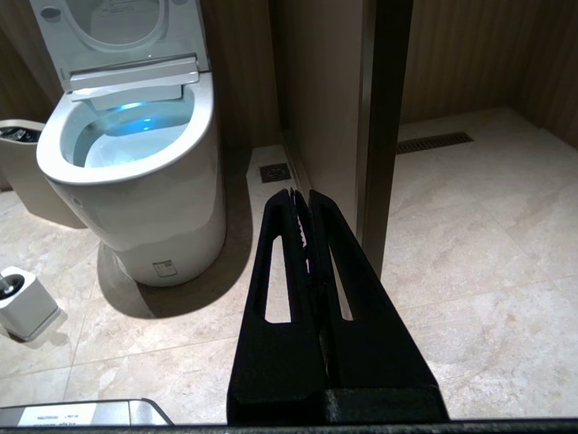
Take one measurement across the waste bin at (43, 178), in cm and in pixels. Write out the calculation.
True size ≈ 39.1 cm
Edge pixels: (5, 120), (75, 227)
Size in pixels = √((75 − 5)² + (227 − 120)²) = 128 px
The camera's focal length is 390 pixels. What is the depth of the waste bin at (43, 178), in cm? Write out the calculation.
Depth = focal length × true size / size in pixels = 390 × 39.1 / 128 = 119.1 cm
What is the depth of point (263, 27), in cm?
121.5
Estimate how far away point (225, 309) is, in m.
0.93
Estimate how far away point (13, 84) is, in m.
1.22
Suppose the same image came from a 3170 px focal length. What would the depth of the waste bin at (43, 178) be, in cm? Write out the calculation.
Depth = focal length × true size / size in pixels = 3170 × 39.1 / 128 = 968.3 cm
